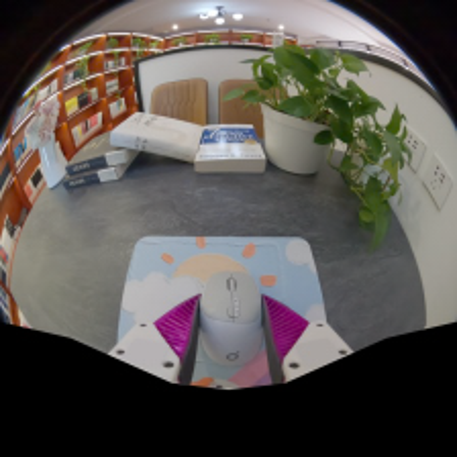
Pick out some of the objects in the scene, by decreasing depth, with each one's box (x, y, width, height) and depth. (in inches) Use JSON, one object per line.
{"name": "brown chair", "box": [151, 78, 57, 48], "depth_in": 36.7}
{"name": "brown chair", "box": [218, 80, 45, 59], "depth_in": 30.3}
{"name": "white book", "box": [194, 124, 73, 49], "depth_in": 14.1}
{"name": "white book", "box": [110, 112, 94, 51], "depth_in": 12.9}
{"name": "black and white book", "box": [63, 133, 76, 57], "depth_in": 12.5}
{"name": "blue mouse pad", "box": [118, 237, 208, 151], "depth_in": 8.5}

